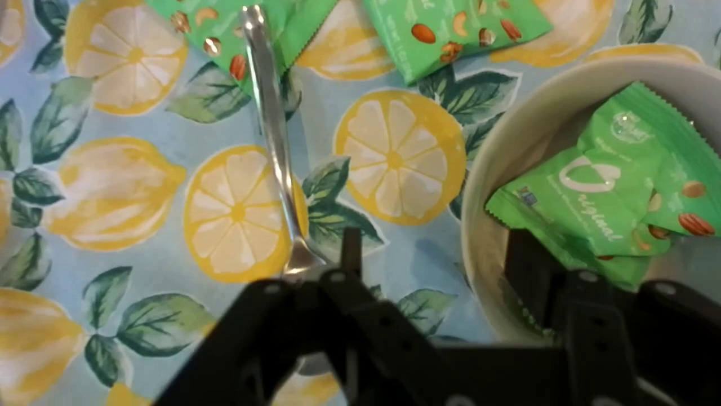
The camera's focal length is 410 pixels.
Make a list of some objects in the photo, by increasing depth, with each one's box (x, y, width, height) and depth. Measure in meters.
1. green snack packet: [486, 82, 235, 206], 0.193 m
2. white bowl: [461, 56, 260, 287], 0.203 m
3. silver metal spoon: [241, 5, 89, 275], 0.225 m
4. green snack packet: [364, 0, 189, 85], 0.226 m
5. green snack packet: [148, 0, 189, 95], 0.241 m

